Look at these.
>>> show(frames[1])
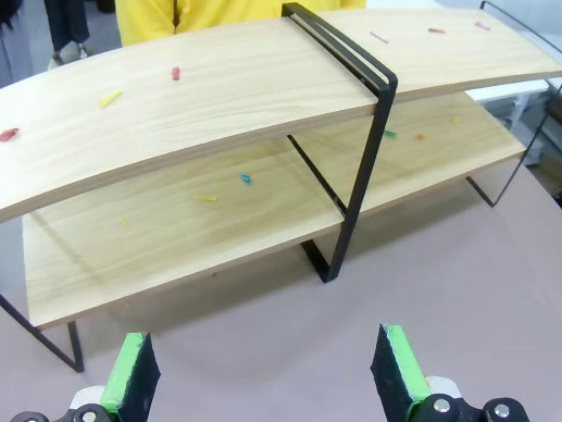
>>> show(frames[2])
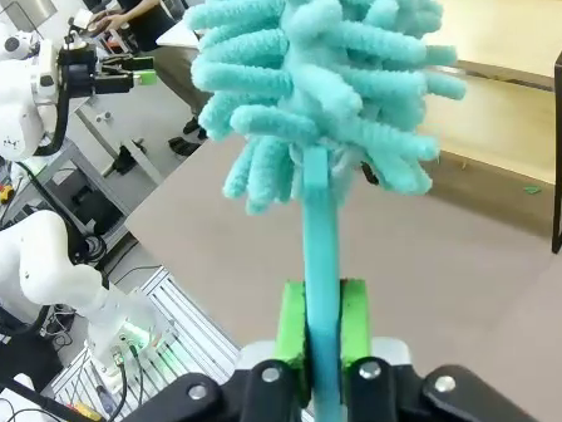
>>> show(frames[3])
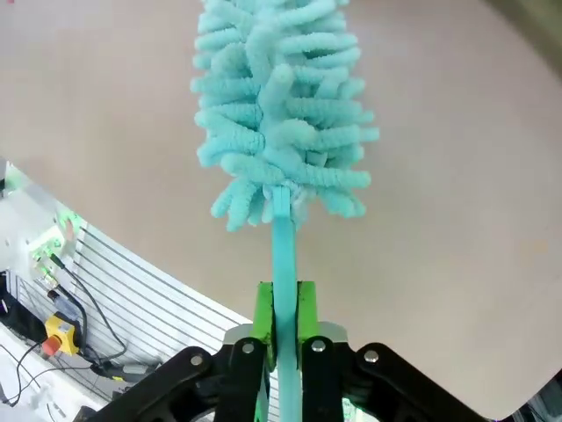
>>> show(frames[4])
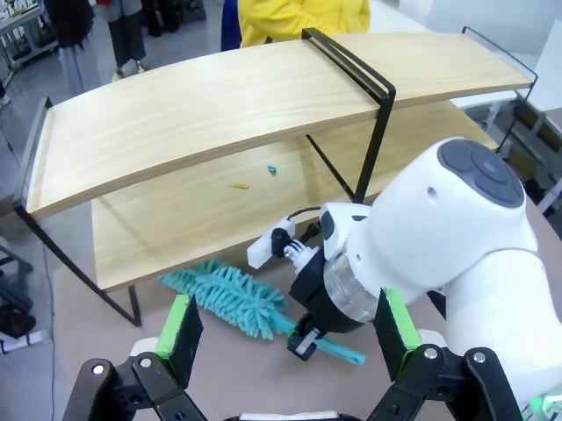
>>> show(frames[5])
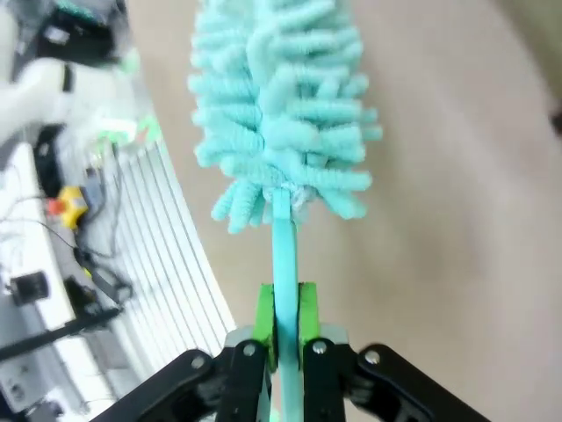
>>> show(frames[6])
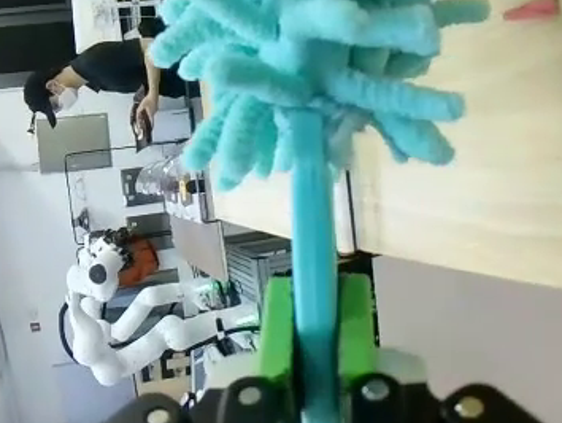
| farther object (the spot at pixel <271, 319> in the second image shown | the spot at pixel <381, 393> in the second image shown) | The spot at pixel <271, 319> in the second image shown. |
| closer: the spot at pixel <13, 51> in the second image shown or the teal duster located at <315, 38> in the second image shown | The teal duster located at <315, 38> in the second image shown. |
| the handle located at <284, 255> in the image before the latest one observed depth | 4.7 inches. |
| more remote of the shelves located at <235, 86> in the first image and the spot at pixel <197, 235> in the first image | The spot at pixel <197, 235> in the first image. |
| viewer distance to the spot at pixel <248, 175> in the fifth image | 4.3 inches. |
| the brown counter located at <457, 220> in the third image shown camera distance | 11.6 inches. |
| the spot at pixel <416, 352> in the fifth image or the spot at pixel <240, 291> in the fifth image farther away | The spot at pixel <240, 291> in the fifth image. |
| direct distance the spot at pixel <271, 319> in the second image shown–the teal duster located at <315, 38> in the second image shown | 30.1 inches. |
